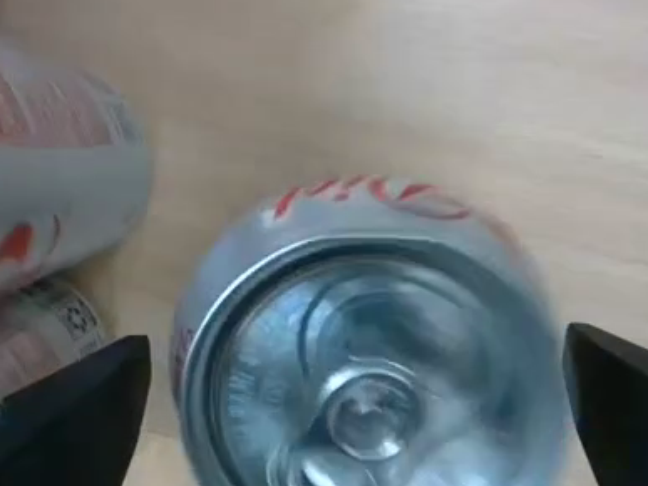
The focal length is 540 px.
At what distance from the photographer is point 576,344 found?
9.9 centimetres

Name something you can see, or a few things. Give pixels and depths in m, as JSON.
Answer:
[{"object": "silver can", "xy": [369, 399], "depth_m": 0.094}]

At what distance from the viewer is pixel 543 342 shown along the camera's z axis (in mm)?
95

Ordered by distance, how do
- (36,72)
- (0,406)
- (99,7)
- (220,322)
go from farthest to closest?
(99,7)
(36,72)
(220,322)
(0,406)

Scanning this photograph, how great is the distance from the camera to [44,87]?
12.5cm

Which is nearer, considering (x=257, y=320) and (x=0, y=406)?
(x=0, y=406)

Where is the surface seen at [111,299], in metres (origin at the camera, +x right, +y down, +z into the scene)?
(-0.081, 0.021, 0.200)

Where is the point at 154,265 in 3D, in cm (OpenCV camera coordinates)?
(-6.3, 0.8, 19.8)

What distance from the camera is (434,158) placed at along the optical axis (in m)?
0.194

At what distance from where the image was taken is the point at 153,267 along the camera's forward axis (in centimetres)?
19.8

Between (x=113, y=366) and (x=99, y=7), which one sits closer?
(x=113, y=366)

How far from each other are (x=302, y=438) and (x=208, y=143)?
4.94 inches

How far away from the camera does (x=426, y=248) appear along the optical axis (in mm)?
90

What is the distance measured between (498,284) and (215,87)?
0.433ft

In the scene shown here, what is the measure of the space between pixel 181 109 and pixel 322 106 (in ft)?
0.162

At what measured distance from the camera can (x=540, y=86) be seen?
19.2 cm

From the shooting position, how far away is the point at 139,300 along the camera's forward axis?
20.0 cm

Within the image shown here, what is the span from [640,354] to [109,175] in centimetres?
13.2
